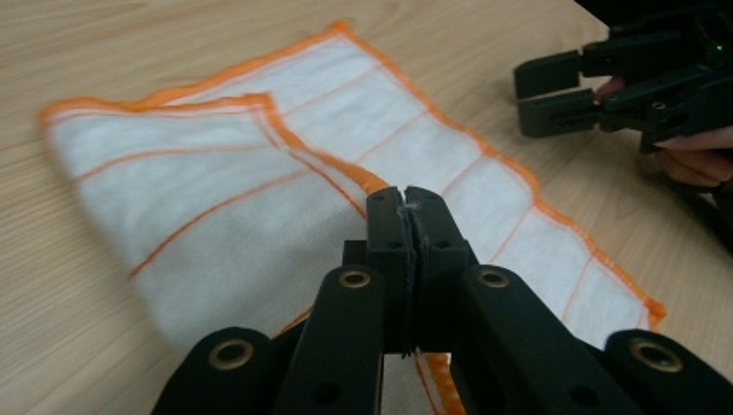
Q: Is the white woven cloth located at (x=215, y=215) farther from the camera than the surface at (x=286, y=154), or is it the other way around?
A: surface at (x=286, y=154)
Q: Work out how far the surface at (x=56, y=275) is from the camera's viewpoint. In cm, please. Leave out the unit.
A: 13.5
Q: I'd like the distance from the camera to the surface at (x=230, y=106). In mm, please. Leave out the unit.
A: 197
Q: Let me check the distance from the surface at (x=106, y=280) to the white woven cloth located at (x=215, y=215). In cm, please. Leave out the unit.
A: 4.6
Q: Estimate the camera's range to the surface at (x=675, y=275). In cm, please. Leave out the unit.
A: 22.7
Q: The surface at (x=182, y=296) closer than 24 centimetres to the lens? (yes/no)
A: Yes
